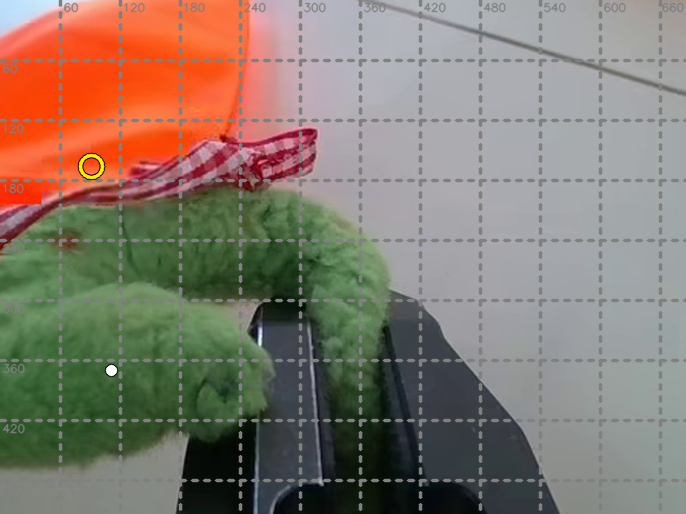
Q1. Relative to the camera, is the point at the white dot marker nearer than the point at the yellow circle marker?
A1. Yes.

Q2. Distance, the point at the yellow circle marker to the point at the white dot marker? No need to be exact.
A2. About 18 cm.

